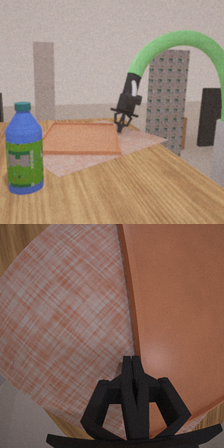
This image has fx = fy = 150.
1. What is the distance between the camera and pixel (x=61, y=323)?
11.8 cm
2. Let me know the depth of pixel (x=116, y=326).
12.8 cm
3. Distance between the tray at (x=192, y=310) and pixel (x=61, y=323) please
13.2 cm
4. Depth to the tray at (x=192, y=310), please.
13.8 cm
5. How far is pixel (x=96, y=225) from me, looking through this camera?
10.8 cm
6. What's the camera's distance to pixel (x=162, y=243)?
12.0 cm
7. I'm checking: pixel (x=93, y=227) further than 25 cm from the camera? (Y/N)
N
